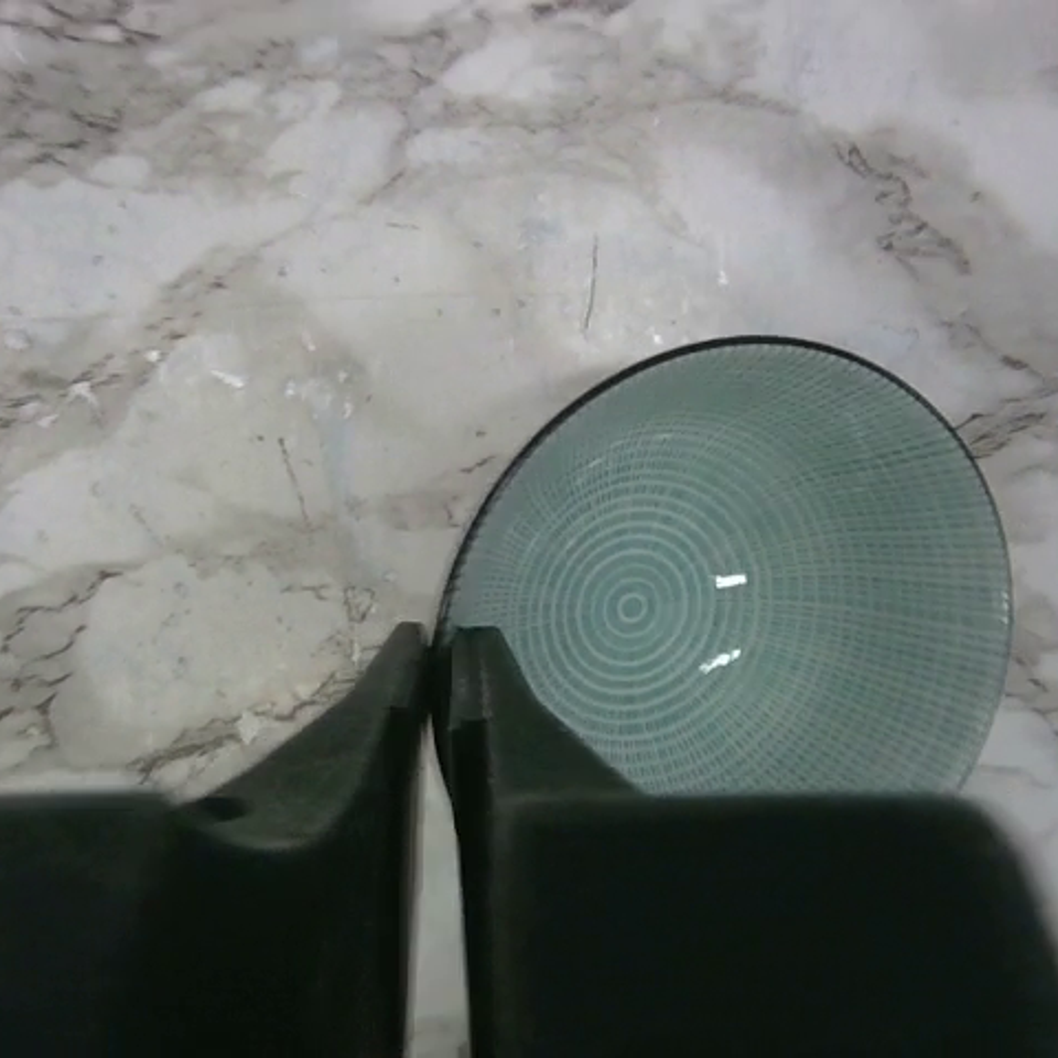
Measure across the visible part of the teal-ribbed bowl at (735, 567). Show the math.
Physical size: about 10.1 cm
Edges: (454, 567), (1007, 562)
Size in the image = sqrt((1007 - 454)^2 + (567 - 562)^2) = 553 px
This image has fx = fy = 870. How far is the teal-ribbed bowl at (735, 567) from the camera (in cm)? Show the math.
Distance = focal length * physical size / size in the image = 870 * 10.1 / 553 = 15.9 cm
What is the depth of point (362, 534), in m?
0.21
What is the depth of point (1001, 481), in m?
0.21
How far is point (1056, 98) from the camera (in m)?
0.19
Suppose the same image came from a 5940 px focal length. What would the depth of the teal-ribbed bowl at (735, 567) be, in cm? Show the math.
Distance = focal length * physical size / size in the image = 5940 * 10.1 / 553 = 108.5 cm
